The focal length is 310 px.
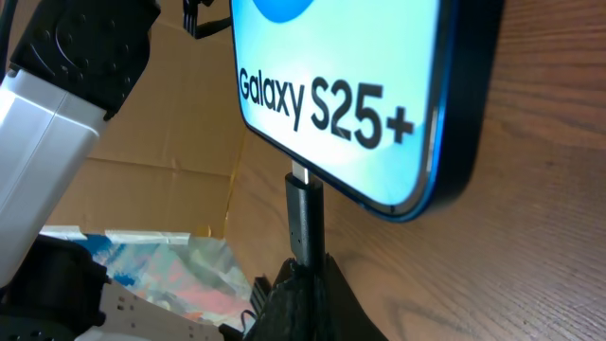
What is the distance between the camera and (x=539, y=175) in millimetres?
250

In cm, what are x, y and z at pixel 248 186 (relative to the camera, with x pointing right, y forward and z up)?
(-14.4, 85.8, -4.7)

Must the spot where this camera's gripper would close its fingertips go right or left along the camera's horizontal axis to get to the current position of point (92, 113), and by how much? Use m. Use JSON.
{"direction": "left", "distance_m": 0.128}

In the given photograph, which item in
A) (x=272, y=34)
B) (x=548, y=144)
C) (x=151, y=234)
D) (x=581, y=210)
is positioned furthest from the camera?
(x=151, y=234)

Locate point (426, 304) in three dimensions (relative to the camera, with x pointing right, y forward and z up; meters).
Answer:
(0.134, 0.324, -0.144)

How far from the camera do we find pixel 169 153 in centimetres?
89.1

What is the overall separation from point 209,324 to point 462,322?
344 millimetres

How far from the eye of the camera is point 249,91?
8.5 centimetres

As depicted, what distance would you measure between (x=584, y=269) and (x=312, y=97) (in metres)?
0.271

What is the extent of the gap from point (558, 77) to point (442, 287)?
0.215 m

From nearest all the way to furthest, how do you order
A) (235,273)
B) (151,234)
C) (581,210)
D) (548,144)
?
1. (581,210)
2. (548,144)
3. (151,234)
4. (235,273)

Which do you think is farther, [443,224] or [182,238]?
[182,238]

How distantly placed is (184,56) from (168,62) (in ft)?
0.146

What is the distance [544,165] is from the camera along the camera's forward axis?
24.7 cm

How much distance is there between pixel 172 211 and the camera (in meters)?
0.945

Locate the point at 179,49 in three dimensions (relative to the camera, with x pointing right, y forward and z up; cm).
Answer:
(-32.1, 81.3, 31.8)

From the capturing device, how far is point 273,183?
71.7cm

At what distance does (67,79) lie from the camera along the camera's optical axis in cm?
17.3

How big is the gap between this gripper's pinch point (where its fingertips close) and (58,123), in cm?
18.5

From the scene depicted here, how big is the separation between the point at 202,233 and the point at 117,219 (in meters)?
0.249

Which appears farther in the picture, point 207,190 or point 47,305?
point 207,190

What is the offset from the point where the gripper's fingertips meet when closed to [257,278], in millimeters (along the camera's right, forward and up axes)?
(-97, 594, -210)

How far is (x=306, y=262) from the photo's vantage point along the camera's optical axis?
85 millimetres

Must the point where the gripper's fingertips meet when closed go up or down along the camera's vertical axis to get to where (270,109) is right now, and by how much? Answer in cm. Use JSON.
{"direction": "up", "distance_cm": 4.9}

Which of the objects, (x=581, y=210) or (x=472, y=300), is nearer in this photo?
(x=581, y=210)

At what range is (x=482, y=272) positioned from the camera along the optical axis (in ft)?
0.913

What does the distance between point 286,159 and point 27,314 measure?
47.9 centimetres
